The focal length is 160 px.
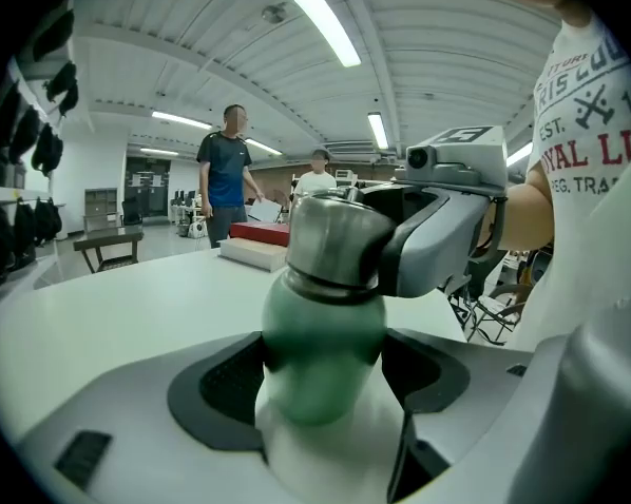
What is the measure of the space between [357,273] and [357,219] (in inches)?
0.95

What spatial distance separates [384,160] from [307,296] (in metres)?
4.615

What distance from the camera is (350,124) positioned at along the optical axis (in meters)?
2.815

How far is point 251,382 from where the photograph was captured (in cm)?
8.3

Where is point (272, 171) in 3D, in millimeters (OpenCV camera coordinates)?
(-1437, -2706, 4928)

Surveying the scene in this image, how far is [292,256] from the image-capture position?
78 millimetres

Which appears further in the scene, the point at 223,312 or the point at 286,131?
the point at 286,131

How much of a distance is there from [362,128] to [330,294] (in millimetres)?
3983

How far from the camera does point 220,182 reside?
1.164 m

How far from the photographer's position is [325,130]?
3210mm

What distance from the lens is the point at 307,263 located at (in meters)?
0.073

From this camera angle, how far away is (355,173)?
13.363 ft

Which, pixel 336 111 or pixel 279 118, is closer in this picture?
pixel 336 111

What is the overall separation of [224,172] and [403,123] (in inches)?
125.49

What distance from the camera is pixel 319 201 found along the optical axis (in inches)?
2.64

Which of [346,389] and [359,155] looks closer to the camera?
[346,389]

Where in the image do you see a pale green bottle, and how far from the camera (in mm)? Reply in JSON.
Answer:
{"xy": [323, 345], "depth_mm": 73}

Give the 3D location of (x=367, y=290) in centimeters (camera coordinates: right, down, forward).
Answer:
(2.7, 2.0, 7.8)
